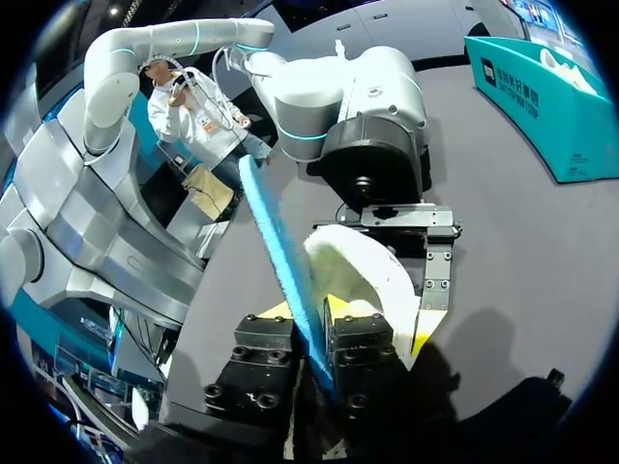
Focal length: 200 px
Which of pixel (394, 229) and pixel (348, 153) is the camera farther from?
Answer:
pixel (394, 229)
If I'm looking through this camera, how far away is pixel (349, 200)?
Answer:
6.5 in
Can you see whether pixel (413, 257) or pixel (287, 159) is farther from the camera?
Answer:
pixel (287, 159)
